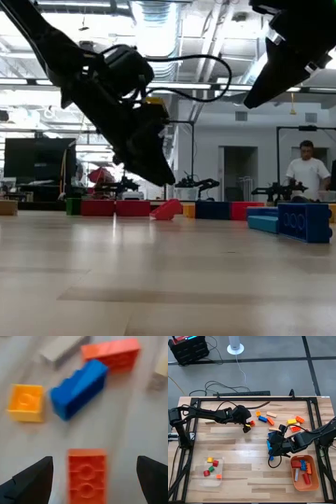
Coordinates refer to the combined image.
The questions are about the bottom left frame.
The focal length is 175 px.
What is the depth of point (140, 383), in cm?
21.1
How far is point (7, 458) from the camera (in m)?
0.170
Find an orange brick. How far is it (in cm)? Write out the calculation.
Location: (87, 478)
Endpoints: (68, 479), (106, 479)
Size in pixels = 106 - 68 = 38 px
Real size: about 3.0 cm
Depth = focal length * real size / size in pixels = 175 * 3.0 / 38 = 13.8 cm
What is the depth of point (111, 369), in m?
0.207
